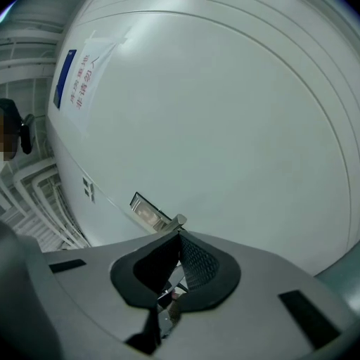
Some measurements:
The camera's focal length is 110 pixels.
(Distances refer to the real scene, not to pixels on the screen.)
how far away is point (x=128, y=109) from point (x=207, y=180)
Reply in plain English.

Estimated: 23.0 cm.

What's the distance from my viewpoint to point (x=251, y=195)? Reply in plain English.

I'd estimate 18.9 cm.

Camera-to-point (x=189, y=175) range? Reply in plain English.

That's 21.5 cm.

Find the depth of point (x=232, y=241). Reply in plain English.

About 24.2 cm.

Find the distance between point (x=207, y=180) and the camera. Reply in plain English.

The depth is 20.7 cm.

